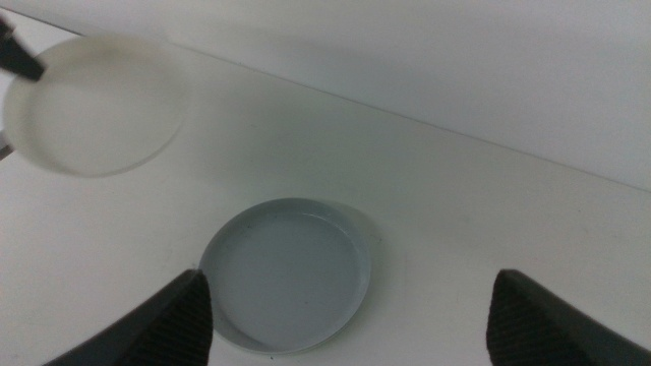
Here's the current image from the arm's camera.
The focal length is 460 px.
**Tell me the distance between the camera and the spot at pixel column 569, row 95. I need it in mm. Tell me briefly.**
Looks like 544mm.

**How far are the grey bowl located at column 287, row 275 and the spot at pixel column 366, row 18 from each other? I need it in mm. Tell me briefly.**
They're about 342mm apart.

**Checking: how far is the grey bowl located at column 287, row 275 from my camera right now? I need it in mm. Tell me briefly.**
It's 508mm away.

**At what distance from the camera does the spot at pixel column 166, row 71 appear? I need it in mm. Answer in a sentence.**
The camera is 541mm from the spot at pixel column 166, row 71.

**What's the range from the camera to the spot at pixel column 426, row 191? I need it in mm. Tell me briefly.**
Maybe 589mm.

**Out of the spot at pixel column 366, row 18 and the spot at pixel column 363, row 255, which one is the farther away? Tell me briefly.**
The spot at pixel column 366, row 18 is farther.

**How far away from the viewer does the spot at pixel column 95, row 210 sit? I need it in mm. Tell me briefly.**
588mm, roughly.

**Checking: how far is the spot at pixel column 454, row 220 from my camera right now? I need it in mm. Tell me briefly.**
It's about 560mm away.

